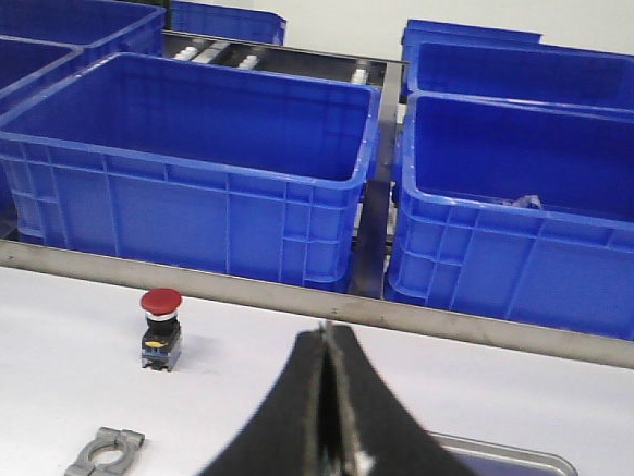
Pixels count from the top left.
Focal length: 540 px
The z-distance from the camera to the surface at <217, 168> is 56.1 cm.
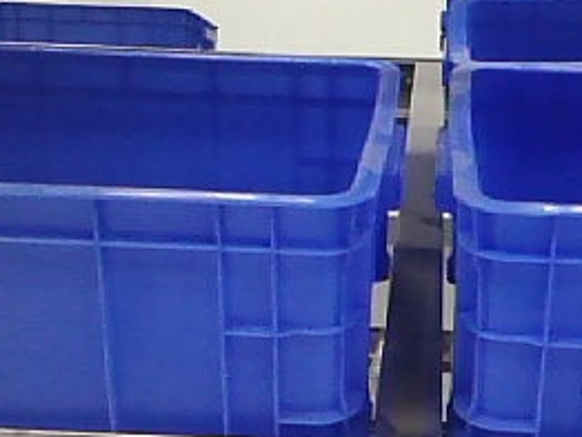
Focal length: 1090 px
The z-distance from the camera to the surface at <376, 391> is 64.9 cm.
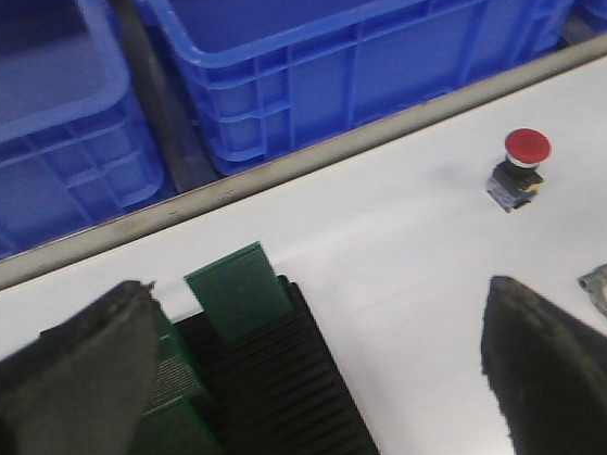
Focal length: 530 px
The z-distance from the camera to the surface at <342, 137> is 53.2 cm.
